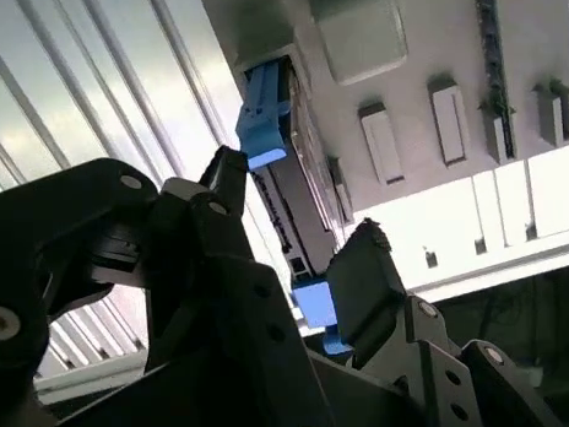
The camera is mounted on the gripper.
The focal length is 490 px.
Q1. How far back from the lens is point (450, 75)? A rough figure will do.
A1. In camera coordinates, point (450, 75) has a depth of 32 cm.

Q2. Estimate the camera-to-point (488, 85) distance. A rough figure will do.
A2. The distance from the camera to point (488, 85) is 33 cm.

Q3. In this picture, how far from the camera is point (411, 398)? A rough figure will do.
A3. From where the picture was taken, point (411, 398) is about 9 cm away.

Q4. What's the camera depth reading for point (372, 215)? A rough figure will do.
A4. Relative to the camera, point (372, 215) sits at a depth of 39 cm.

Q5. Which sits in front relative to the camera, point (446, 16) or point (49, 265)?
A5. Between point (446, 16) and point (49, 265), the one more in the foreground is point (49, 265).

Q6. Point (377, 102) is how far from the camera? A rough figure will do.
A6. Point (377, 102) sits 33 cm from the camera.

